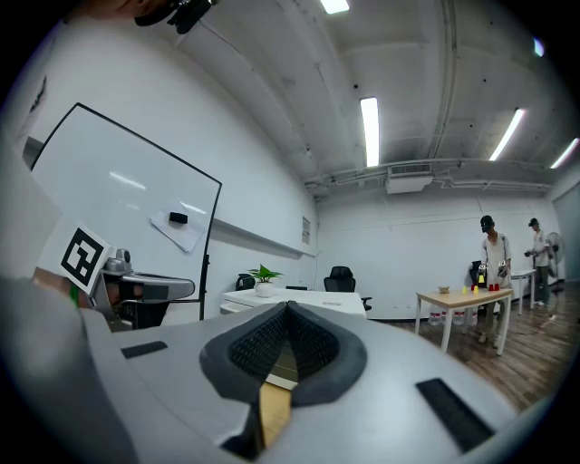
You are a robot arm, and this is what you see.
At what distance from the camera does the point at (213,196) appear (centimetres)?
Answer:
Looks like 92.0 centimetres.
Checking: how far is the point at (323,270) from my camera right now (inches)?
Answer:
That's 123.0 inches.
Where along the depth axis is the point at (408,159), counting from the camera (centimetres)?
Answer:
About 219.2 centimetres from the camera.
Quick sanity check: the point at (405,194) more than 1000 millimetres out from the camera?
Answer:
Yes.
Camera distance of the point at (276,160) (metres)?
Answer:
The point at (276,160) sits about 2.029 metres away.
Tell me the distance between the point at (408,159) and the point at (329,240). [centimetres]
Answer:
262.1 centimetres or so.
